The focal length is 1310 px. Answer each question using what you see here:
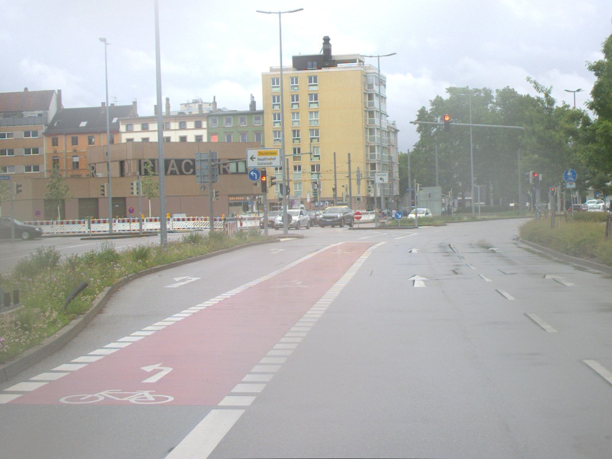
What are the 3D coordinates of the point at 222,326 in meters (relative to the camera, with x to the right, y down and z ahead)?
(-1.11, 1.28, 17.41)

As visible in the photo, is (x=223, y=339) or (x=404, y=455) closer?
(x=404, y=455)

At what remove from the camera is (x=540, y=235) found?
5430 centimetres

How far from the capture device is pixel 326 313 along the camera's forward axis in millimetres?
19629

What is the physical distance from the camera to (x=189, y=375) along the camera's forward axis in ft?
39.6

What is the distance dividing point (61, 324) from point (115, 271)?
9836 mm

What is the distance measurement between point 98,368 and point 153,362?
55cm

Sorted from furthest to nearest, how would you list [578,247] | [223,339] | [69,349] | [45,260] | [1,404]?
[578,247] → [45,260] → [223,339] → [69,349] → [1,404]

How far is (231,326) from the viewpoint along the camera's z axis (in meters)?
17.3

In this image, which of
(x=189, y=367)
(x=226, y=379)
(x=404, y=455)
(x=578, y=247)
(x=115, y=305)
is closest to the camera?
(x=404, y=455)

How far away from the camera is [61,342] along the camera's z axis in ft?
46.6

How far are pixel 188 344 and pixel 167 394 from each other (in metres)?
4.45

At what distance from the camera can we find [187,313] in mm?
19530

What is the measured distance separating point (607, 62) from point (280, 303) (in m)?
17.4

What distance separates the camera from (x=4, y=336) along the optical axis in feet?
45.7

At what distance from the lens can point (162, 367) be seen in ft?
42.2

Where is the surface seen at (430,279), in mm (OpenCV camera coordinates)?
(2762, 1095, 29027)

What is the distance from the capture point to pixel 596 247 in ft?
123

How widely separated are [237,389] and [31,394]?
1.72m

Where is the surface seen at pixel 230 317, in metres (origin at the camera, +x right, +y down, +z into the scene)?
(-1.07, 1.25, 18.77)

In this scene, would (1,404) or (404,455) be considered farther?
(1,404)

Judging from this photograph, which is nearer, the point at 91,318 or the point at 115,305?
the point at 91,318

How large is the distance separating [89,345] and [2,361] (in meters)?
3.12
